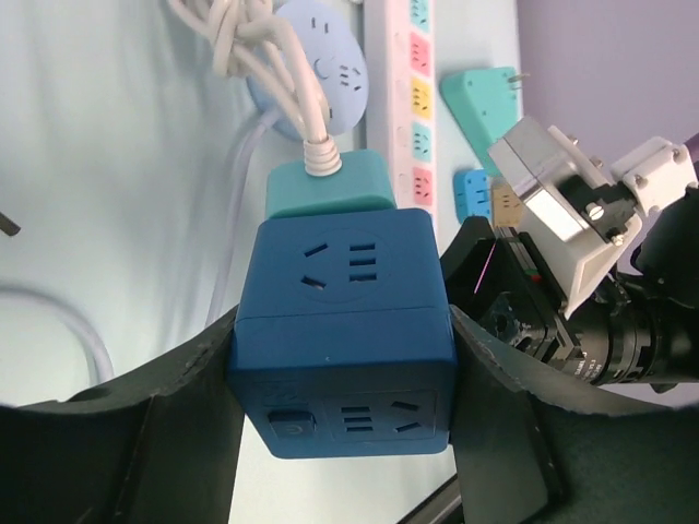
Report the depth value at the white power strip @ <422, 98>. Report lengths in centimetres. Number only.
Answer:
40.4
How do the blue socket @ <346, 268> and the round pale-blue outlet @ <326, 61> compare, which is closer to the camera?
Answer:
blue socket
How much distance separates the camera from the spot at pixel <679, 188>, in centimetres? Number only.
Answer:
15.0
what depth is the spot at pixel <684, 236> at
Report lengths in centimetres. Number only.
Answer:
20.8
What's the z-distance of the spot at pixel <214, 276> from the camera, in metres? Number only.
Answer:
0.292
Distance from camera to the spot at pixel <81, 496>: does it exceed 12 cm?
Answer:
nope
